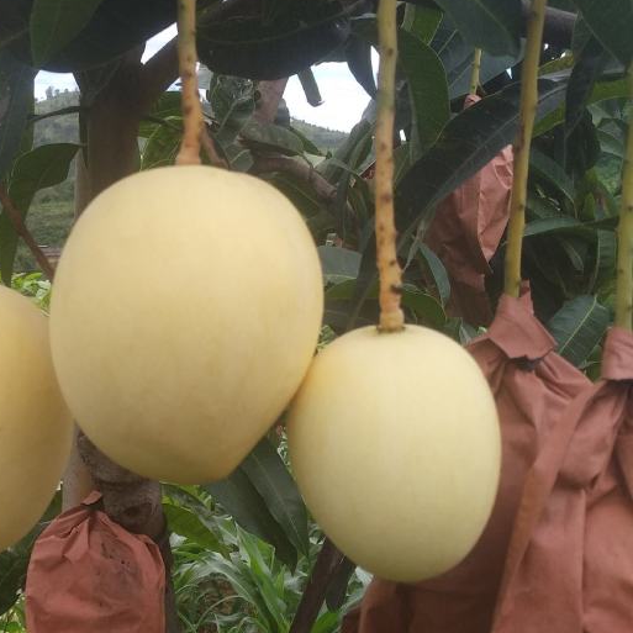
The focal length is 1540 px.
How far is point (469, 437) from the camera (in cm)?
49.8
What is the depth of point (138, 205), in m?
0.495
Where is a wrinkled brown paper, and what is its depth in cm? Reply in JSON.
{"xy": [449, 608], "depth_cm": 61.6}
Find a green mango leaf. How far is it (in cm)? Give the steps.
Location: (468, 148)
Edges: (396, 210), (559, 77)
Size in the image = √((559 − 396)² + (210 − 77)²) = 210 px
Real size ≈ 9.2 cm
Distance from the camera = focal length × real size ÷ size in the image = 1540 × 9.2 ÷ 210 = 67.5 cm
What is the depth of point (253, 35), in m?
0.734
